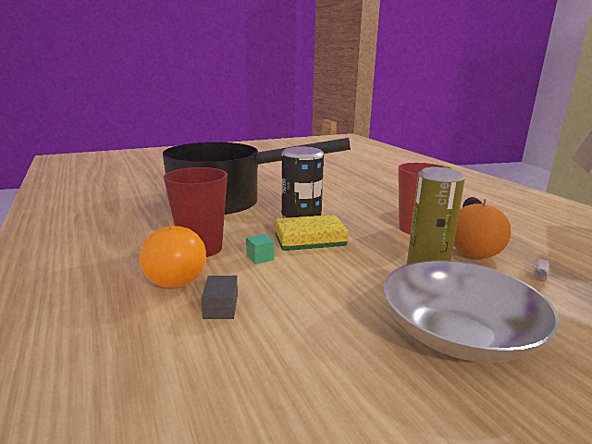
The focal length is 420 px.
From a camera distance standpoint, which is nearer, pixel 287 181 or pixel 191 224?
pixel 191 224

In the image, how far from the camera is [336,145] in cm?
73.2

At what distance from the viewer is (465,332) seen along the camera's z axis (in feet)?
1.366

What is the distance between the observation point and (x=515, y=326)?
41.7 cm

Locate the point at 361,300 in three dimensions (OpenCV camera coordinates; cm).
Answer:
(7.5, 9.0, 47.6)

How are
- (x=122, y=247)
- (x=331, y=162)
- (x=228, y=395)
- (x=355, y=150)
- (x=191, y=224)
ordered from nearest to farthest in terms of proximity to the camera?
1. (x=228, y=395)
2. (x=191, y=224)
3. (x=122, y=247)
4. (x=331, y=162)
5. (x=355, y=150)

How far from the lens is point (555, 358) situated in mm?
388

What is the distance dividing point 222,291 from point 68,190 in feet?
1.860

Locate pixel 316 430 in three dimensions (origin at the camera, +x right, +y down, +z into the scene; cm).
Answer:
(1.5, 15.5, 30.9)

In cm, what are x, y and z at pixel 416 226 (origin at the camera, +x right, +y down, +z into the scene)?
(14.7, 0.5, 50.6)

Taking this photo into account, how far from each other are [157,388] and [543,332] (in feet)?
1.136

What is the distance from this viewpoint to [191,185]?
0.517m

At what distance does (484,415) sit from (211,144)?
2.209 feet

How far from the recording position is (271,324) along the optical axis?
0.431m

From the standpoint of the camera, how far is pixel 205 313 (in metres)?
0.434

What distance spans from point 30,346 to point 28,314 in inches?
2.37

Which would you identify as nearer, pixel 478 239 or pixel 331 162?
pixel 478 239

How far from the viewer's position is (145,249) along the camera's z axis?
466 millimetres

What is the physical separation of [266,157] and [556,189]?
1.751 m

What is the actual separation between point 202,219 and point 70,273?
176mm

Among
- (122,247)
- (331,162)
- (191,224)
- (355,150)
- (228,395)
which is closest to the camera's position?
(228,395)

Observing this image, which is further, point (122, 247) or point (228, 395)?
point (122, 247)

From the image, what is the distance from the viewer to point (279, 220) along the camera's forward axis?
63.1 centimetres
